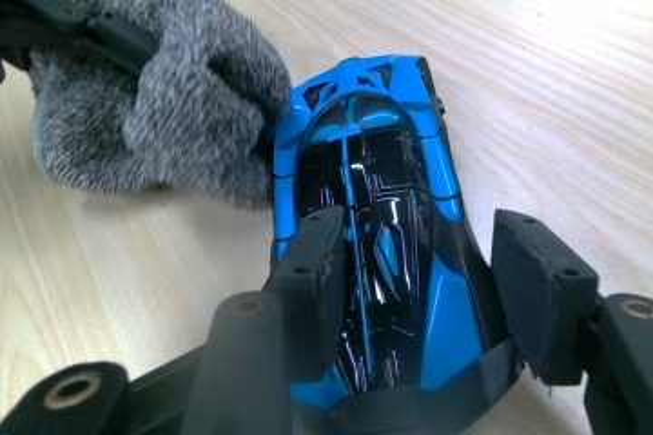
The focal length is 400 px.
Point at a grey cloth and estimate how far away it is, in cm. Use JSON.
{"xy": [129, 135], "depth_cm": 12.8}
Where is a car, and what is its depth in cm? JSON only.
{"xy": [361, 158], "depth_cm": 10.8}
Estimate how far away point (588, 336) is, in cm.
6.6
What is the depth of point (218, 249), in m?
0.161
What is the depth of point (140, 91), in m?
0.126
